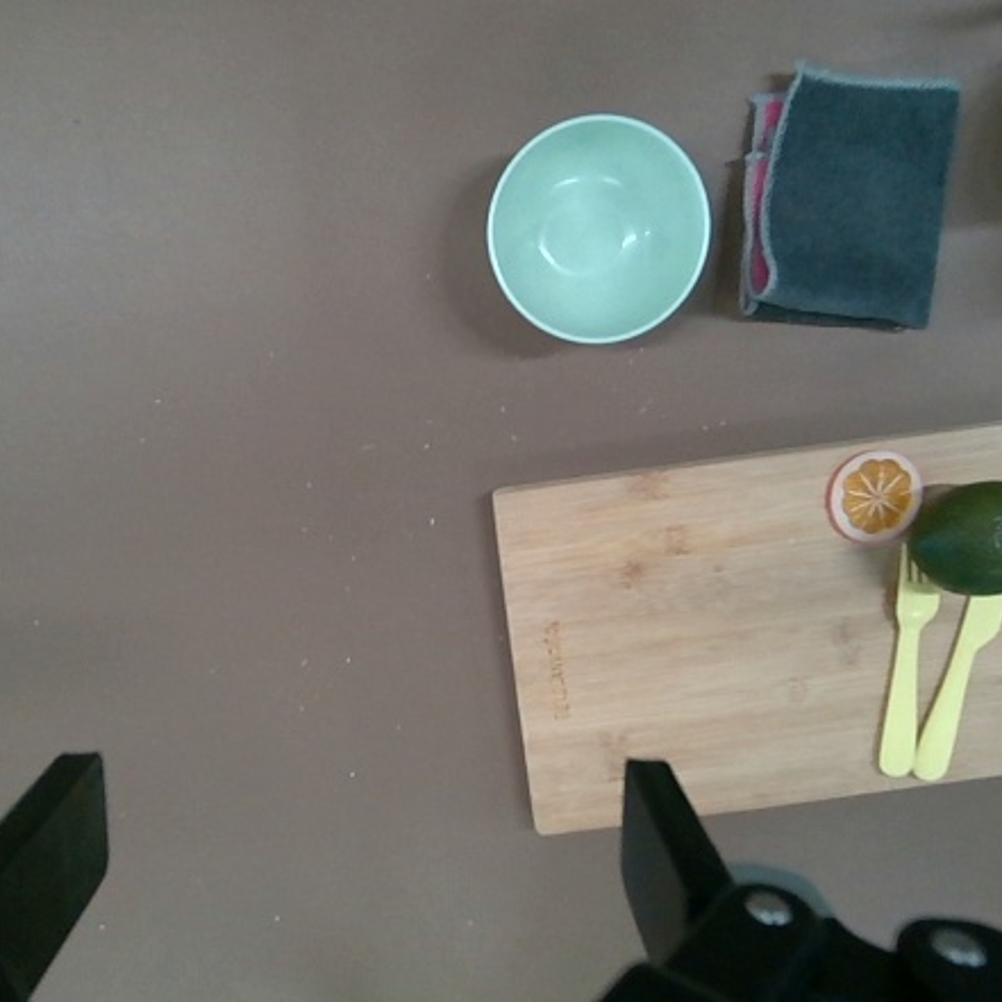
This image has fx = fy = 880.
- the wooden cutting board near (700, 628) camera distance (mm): 555
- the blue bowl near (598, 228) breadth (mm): 120
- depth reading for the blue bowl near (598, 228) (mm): 511
